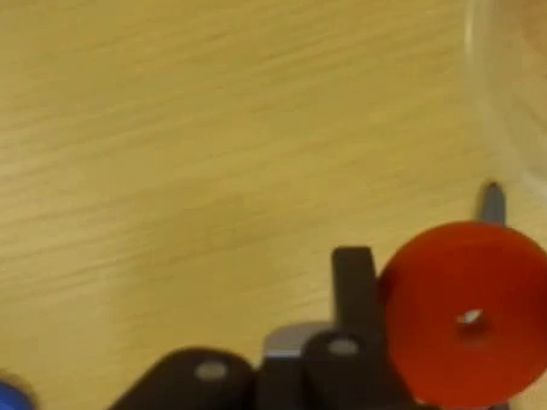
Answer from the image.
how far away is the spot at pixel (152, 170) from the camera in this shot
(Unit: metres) It's about 0.307 metres away.
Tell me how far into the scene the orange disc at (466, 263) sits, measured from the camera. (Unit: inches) I'd estimate 6.3 inches.
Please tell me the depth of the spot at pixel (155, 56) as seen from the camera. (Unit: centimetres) Roughly 28.4 centimetres.
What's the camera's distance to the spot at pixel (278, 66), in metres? Around 0.286 metres.
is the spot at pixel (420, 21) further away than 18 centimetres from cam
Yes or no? Yes
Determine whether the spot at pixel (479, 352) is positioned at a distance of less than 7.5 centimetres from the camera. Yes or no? No
